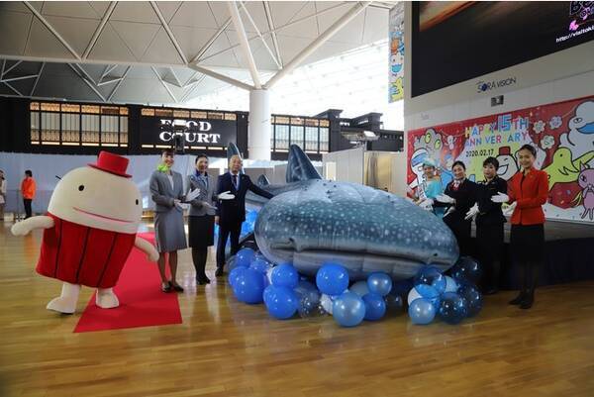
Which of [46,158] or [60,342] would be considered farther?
[46,158]

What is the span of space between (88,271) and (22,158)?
11.6m

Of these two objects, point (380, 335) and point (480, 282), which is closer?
point (380, 335)

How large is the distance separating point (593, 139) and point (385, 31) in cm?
1133

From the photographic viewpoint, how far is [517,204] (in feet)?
12.4

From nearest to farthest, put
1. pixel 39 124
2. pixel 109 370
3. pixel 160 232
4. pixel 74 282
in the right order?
pixel 109 370 → pixel 74 282 → pixel 160 232 → pixel 39 124

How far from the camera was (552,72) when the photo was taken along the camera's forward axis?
249 inches

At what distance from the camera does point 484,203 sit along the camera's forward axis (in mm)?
4035

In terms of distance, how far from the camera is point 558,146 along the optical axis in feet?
20.0

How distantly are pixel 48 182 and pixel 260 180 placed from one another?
996cm

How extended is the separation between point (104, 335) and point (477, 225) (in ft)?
11.4

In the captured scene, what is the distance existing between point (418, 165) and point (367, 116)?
12842 mm

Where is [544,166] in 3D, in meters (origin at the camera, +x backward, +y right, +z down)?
(-6.36, 3.72, -0.48)

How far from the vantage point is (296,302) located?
339 cm

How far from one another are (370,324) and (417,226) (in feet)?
2.93

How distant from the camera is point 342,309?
317 centimetres

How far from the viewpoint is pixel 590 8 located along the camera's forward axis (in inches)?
226

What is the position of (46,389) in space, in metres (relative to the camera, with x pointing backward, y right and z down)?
(-2.21, -1.31, 1.00)

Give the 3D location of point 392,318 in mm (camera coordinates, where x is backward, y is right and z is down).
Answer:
(-3477, 787, 986)

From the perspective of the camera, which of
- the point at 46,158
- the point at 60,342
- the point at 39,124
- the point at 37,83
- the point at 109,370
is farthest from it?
the point at 37,83

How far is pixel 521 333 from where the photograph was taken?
315 cm

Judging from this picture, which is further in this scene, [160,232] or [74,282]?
[160,232]

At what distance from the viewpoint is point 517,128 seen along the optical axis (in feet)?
22.5
